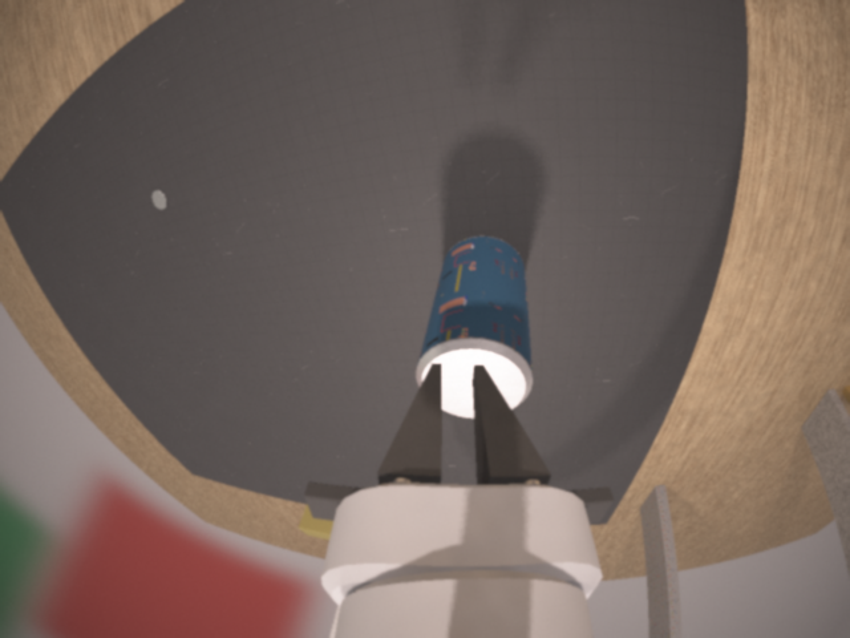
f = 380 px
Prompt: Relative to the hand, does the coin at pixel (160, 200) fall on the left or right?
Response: left

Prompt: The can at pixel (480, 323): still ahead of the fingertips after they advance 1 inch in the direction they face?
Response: Yes

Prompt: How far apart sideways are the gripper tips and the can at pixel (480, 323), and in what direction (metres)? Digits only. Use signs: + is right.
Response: 0.013

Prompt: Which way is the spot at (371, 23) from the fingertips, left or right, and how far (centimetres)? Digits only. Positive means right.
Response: -5.4

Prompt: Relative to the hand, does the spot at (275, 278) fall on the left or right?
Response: left

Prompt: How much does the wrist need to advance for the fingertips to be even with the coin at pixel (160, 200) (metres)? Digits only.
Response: 0.175

